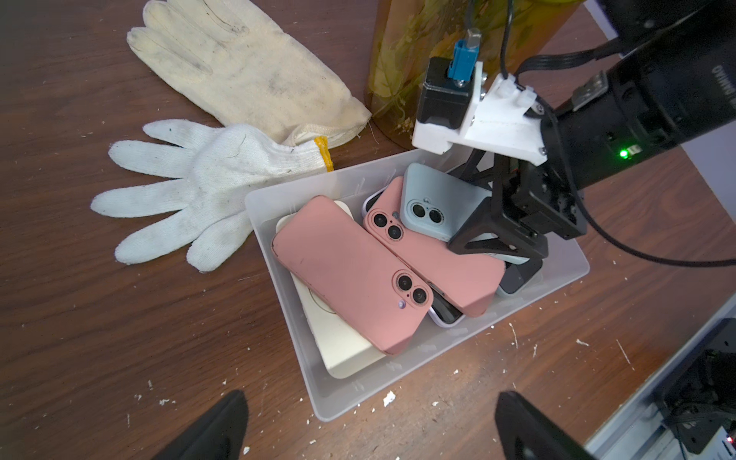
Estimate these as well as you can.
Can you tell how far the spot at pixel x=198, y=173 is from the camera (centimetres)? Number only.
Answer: 24.6
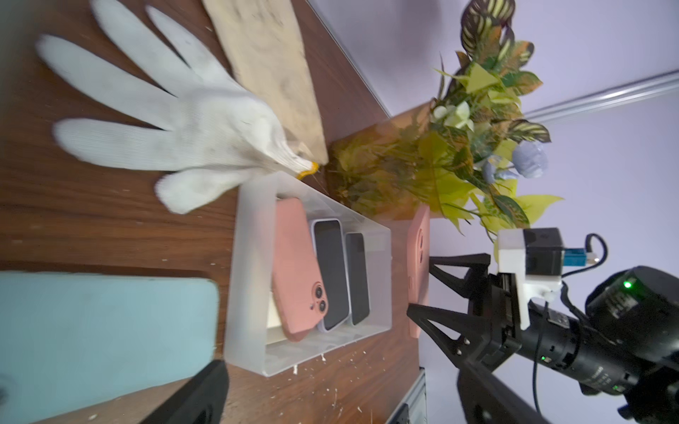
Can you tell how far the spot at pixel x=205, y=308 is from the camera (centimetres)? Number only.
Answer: 21.0
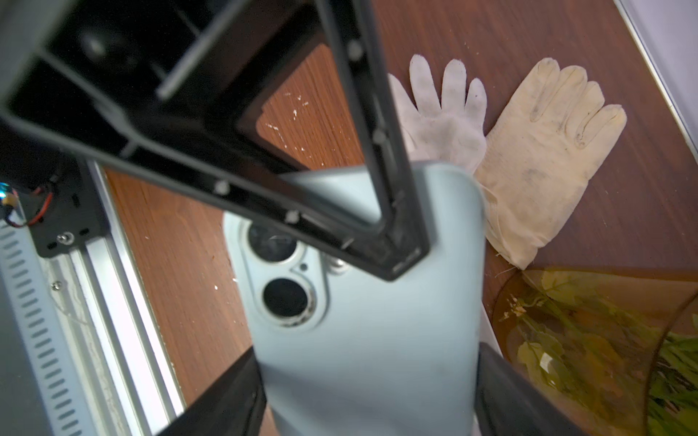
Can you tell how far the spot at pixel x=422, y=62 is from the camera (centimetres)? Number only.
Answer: 32.4
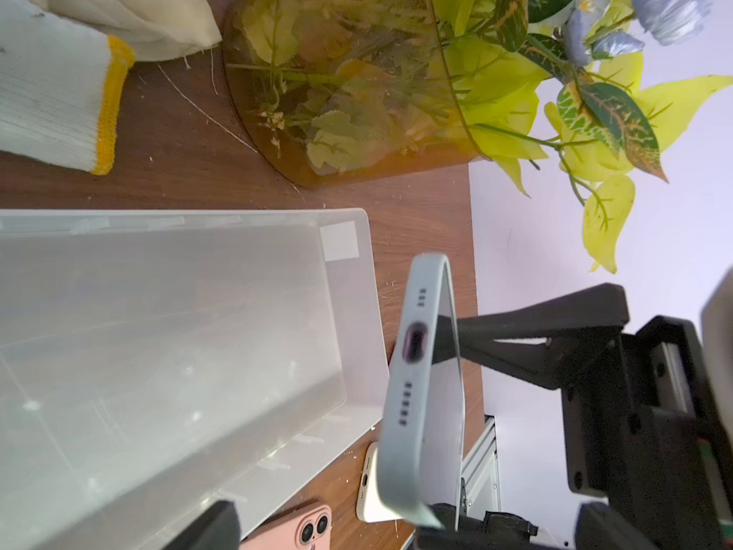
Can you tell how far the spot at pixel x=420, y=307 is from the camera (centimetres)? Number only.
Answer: 10.4
